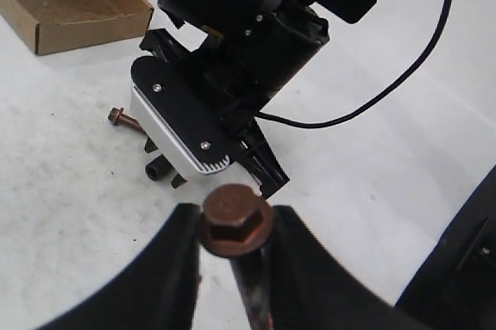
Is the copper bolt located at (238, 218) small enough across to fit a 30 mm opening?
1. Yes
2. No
1
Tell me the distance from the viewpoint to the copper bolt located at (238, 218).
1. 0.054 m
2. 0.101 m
2
